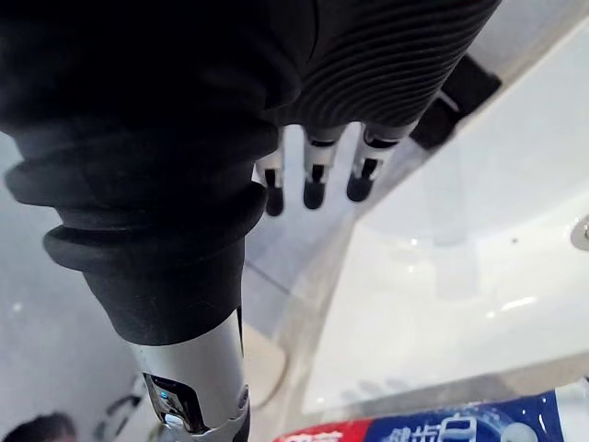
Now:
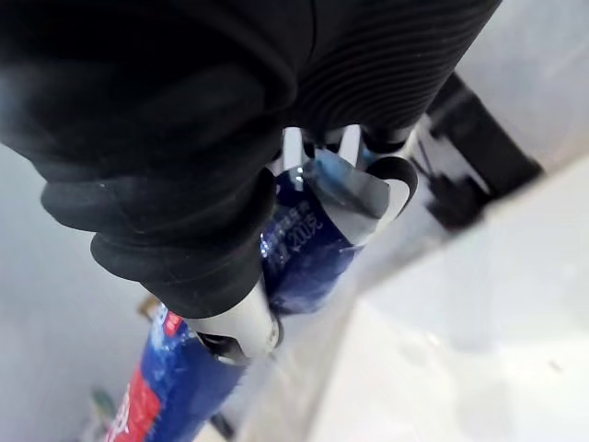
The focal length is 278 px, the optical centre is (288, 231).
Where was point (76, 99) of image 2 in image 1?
on the gripper
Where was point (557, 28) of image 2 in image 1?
out of view
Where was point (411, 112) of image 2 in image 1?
on the gripper
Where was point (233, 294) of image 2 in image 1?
on the gripper
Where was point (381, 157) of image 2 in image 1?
moved
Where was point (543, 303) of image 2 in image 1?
[505, 197]
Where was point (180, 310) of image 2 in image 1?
on the gripper
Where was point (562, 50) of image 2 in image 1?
out of view
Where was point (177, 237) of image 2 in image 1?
on the gripper
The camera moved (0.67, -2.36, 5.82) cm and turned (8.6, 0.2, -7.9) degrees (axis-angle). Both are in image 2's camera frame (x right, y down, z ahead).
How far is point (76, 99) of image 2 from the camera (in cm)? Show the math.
Same point in image 1: it moves with the camera, so can't triangulate
Depth ≈ 4.1 cm
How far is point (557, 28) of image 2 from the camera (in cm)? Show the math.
Same point in image 1: out of view, so can't triangulate
Depth ≈ 26.6 cm
